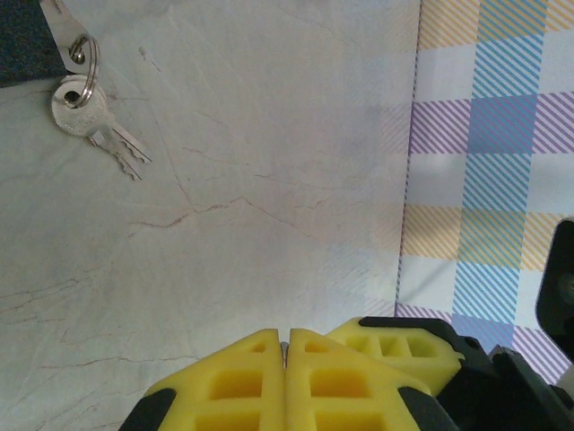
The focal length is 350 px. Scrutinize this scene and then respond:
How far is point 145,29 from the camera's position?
128 mm

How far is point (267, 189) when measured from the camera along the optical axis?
207 millimetres

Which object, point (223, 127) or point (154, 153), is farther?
point (223, 127)

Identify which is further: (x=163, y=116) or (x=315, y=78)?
(x=315, y=78)

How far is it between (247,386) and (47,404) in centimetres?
8.0

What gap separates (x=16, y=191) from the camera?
0.320 ft

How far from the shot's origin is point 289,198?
230 millimetres

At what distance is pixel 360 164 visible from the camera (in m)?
0.35

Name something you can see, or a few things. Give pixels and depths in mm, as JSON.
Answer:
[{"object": "plaid wall", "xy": [489, 162], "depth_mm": 553}]

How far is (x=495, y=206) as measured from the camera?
550 mm

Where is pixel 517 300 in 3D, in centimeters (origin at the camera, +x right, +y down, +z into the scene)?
(36.3, 12.9, 53.7)

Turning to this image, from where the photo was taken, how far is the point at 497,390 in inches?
5.18

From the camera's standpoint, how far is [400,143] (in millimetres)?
481

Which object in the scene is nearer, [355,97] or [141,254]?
[141,254]

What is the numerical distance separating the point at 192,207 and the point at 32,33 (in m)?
0.08

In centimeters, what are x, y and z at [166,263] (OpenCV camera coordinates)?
(-4.8, 1.9, 14.7)

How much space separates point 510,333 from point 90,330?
2.015 ft

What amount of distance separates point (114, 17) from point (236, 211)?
9.8 centimetres
